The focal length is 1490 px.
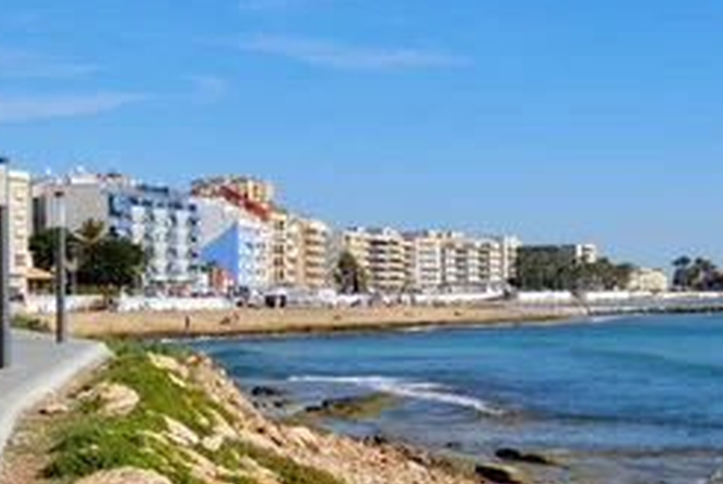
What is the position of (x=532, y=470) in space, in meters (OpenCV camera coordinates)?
(3.08, 4.13, 26.96)

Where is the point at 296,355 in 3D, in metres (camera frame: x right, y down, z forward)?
(-3.39, 5.94, 77.67)

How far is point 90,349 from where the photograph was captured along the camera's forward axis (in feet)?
98.9

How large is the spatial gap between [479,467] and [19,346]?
1141 centimetres

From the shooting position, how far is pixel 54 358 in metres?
26.8

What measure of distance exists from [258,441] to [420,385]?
30390mm

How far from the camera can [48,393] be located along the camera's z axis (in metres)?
19.5

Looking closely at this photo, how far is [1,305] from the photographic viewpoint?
24845 mm

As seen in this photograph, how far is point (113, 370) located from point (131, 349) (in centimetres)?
865

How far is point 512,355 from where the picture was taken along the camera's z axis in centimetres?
7610

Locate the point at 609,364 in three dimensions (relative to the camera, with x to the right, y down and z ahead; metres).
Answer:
(10.91, 5.41, 65.99)

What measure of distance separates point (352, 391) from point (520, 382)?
8.06m

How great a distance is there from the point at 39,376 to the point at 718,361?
52.2 m

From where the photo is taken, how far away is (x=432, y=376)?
58.6 meters

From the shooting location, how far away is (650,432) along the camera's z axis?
35.4 metres

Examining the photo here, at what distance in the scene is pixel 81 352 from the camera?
28.9 m

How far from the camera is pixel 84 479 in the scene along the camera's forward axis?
36.1ft
